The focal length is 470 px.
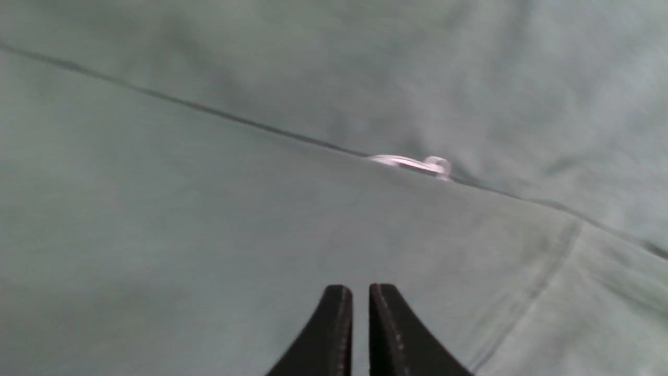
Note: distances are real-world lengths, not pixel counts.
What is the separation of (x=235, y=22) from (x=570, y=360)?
0.722ft

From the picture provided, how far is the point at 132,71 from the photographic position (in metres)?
0.22

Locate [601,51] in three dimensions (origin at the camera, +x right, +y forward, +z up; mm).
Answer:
(119, 220, 67)

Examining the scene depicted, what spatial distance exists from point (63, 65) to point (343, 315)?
19.6cm

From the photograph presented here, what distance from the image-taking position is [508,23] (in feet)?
0.72

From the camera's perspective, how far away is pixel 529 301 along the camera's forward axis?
221 mm

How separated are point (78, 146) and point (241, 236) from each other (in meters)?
0.09

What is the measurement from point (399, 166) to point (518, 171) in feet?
0.18

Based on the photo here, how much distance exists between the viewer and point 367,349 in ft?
0.72

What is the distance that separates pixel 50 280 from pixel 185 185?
0.08 m

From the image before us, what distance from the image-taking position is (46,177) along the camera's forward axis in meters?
0.22

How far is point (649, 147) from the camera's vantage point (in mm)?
220

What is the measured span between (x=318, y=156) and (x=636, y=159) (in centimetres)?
14.7

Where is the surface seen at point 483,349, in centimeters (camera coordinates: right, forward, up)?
(6.5, 22.1, -7.1)

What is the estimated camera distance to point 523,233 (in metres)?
0.22

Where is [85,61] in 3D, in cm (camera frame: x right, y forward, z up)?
(-11.8, 21.8, 6.2)

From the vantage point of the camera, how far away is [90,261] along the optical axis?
8.63 inches

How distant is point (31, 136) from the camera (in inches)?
8.61
